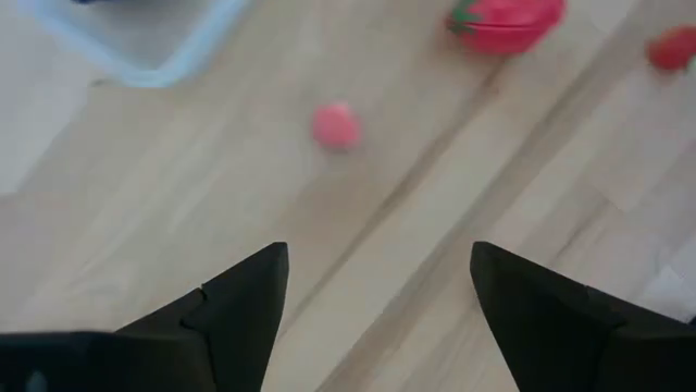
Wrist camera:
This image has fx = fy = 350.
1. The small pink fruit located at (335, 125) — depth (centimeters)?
~20.4 centimeters
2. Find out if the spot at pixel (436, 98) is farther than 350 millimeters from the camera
nope
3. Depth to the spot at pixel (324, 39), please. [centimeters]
~22.3 centimeters
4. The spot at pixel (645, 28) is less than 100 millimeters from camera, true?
nope
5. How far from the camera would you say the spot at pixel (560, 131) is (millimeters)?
~236 millimeters
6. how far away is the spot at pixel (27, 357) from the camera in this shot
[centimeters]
~3.5 centimeters
